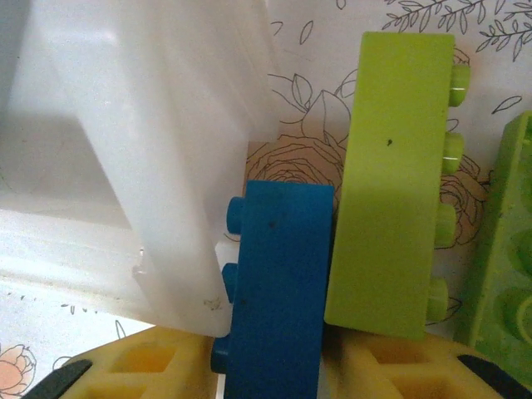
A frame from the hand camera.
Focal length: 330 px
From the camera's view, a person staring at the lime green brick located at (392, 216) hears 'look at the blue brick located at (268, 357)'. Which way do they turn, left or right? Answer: left
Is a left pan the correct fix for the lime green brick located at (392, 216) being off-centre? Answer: no
